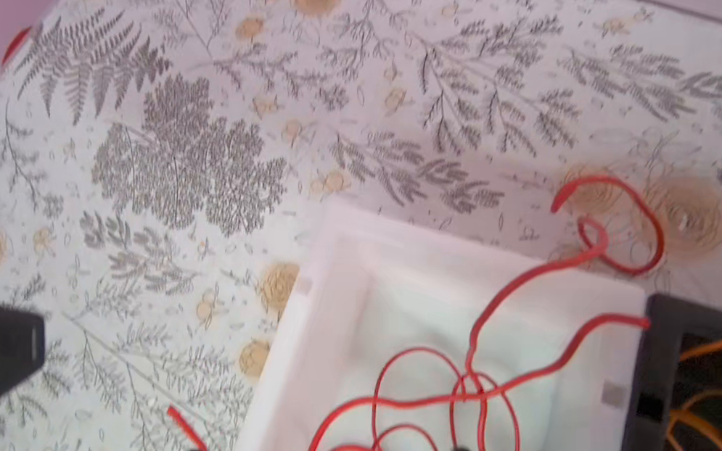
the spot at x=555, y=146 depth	28 cm.
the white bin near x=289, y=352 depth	20 cm.
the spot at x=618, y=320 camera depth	17 cm.
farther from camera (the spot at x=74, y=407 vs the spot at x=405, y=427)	The spot at x=74, y=407.
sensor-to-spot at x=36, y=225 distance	34 cm.
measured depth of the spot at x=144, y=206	32 cm.
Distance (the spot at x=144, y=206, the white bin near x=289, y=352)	18 cm.
